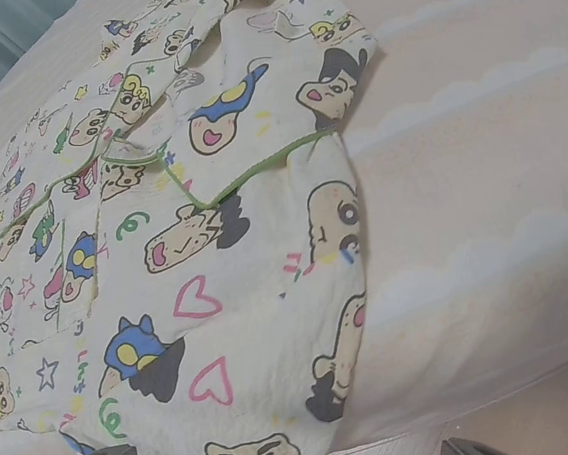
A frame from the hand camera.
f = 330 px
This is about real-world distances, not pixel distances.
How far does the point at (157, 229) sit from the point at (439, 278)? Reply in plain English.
Around 0.147 m, point to point.
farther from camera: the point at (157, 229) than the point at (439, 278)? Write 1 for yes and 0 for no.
1
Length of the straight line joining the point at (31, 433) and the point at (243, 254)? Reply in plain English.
~0.205 m
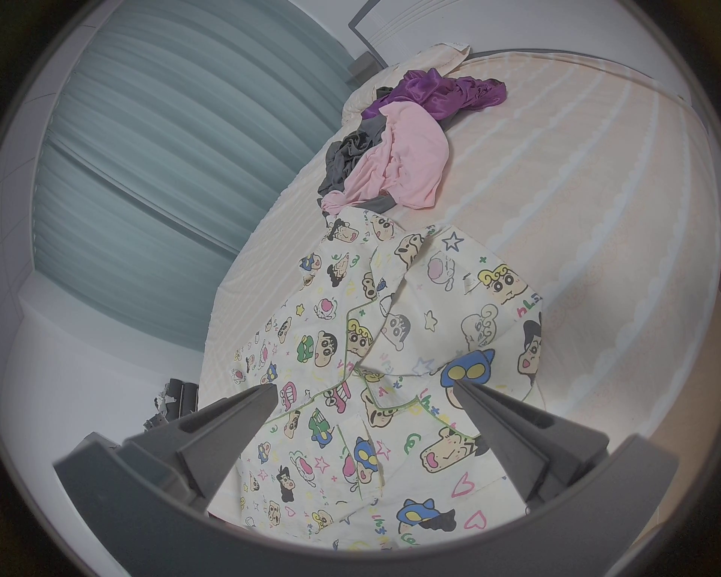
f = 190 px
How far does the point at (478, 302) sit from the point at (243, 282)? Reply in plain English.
Around 0.904 m, point to point.
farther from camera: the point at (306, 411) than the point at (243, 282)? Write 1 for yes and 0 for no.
0
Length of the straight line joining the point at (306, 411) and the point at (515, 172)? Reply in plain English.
~0.442 m
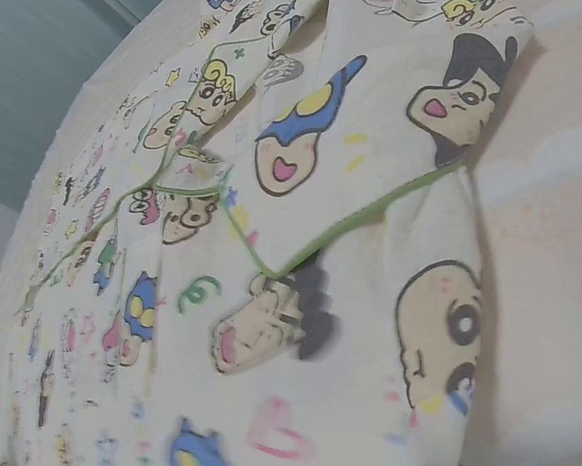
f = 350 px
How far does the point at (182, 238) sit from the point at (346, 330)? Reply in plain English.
Around 0.123 m, point to point.
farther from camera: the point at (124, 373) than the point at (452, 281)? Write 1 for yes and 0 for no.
1
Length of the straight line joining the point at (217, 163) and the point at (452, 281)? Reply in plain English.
~0.167 m
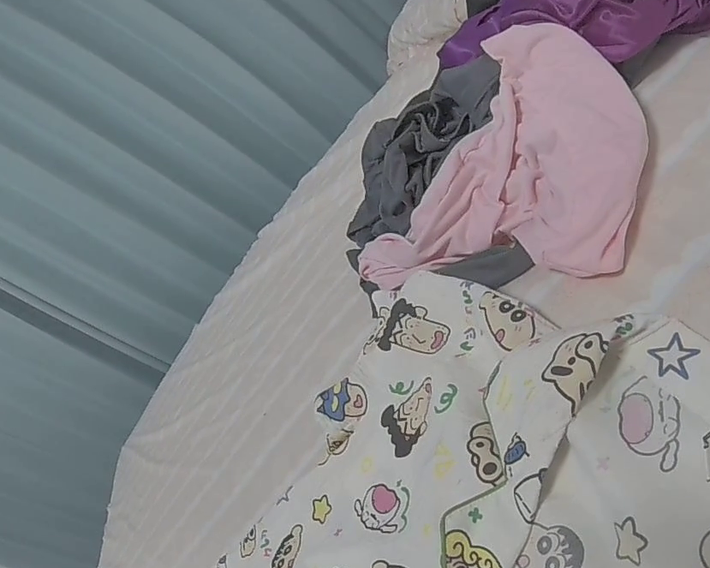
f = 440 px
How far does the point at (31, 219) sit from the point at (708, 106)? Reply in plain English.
Around 1.738 m, point to point.
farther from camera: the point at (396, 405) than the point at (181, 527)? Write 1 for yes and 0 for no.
0
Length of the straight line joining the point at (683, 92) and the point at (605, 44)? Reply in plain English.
~0.080 m
